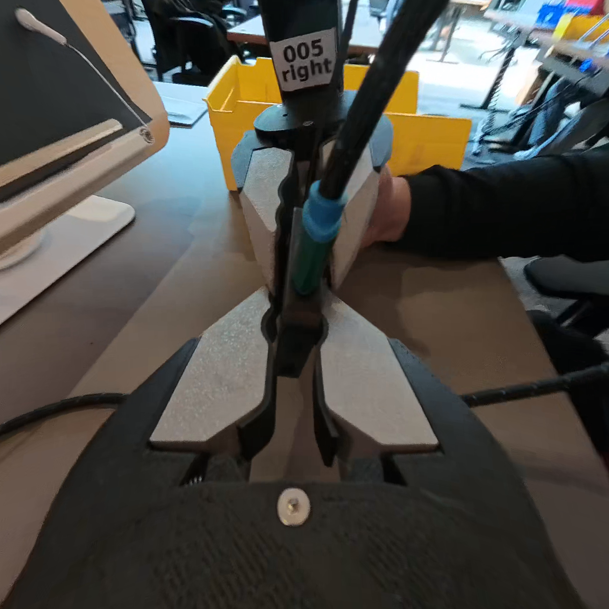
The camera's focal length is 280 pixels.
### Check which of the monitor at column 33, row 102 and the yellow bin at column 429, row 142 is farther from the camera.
the yellow bin

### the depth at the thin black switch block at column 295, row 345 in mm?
111 millimeters

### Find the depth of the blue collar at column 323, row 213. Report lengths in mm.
73 millimeters

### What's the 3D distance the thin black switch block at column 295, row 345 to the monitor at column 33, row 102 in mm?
252 millimeters

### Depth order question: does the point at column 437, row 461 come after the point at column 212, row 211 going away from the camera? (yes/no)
no

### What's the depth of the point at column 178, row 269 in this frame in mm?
272 millimeters

